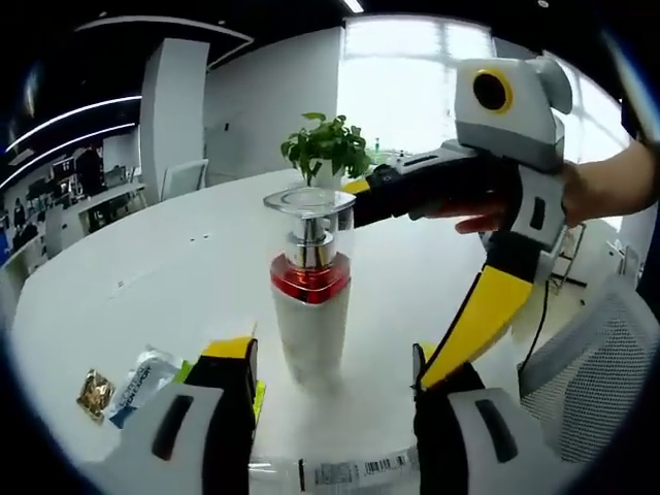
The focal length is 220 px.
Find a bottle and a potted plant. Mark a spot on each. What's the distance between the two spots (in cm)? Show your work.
Bottle: at (310, 273), depth ≈ 10.8 cm
Potted plant: at (324, 152), depth ≈ 78.0 cm
Offset across the image ≈ 37.7 cm
Depth offset = 78.0 - 10.8 = 67.2 cm
Straight-line distance = √(offset across the image² + depth offset²) = √(37.7² + 67.2²) = 77.1 cm
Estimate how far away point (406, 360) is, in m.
0.20
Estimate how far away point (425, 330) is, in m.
0.24
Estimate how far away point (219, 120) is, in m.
2.65
